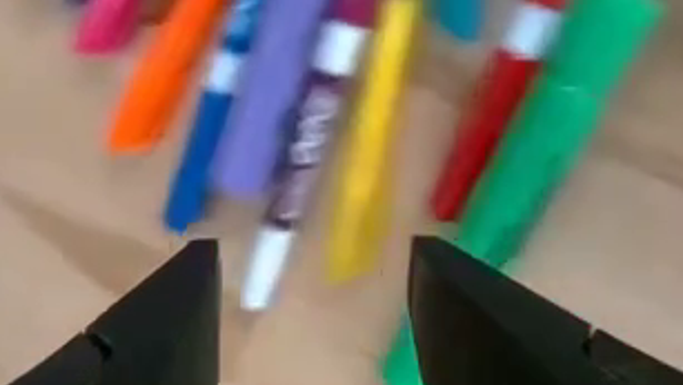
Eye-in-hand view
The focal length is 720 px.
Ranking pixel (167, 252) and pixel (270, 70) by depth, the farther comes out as pixel (167, 252).
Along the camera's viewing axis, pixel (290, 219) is 208 millimeters out.
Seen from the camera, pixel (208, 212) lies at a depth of 225 millimeters.
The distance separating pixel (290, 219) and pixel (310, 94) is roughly 37 millimeters.
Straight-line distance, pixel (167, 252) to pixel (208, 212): 22 millimeters.
